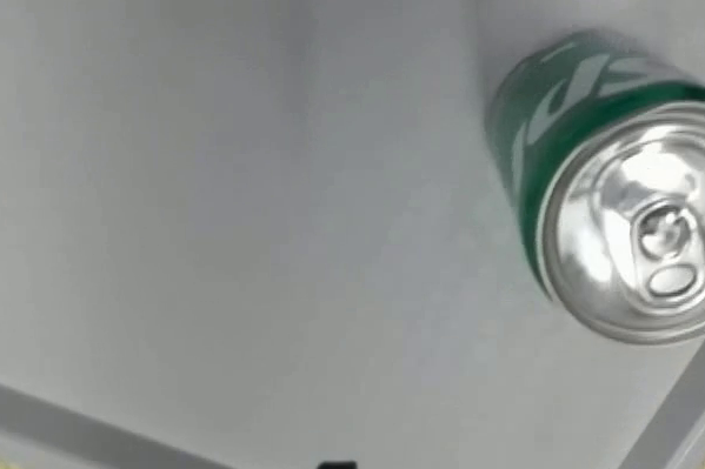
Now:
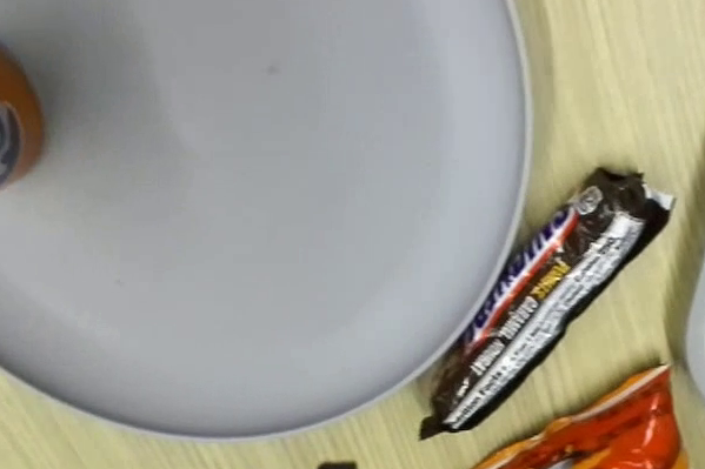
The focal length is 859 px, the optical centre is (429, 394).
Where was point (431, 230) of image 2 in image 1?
out of view
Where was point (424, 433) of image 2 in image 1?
out of view
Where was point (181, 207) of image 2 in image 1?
out of view
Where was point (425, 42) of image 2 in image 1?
out of view
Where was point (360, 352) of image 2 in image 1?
out of view
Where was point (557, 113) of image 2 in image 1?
out of view
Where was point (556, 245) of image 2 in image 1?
out of view
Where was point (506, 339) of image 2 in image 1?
out of view
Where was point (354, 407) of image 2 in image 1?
out of view
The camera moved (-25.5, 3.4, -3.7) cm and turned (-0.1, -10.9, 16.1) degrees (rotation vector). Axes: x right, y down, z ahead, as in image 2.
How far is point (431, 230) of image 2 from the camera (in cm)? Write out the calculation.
In image 1: out of view, so can't triangulate
Depth by eye ~ 34.6 cm
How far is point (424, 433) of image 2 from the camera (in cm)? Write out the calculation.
In image 1: out of view, so can't triangulate
Depth by eye ~ 36.5 cm
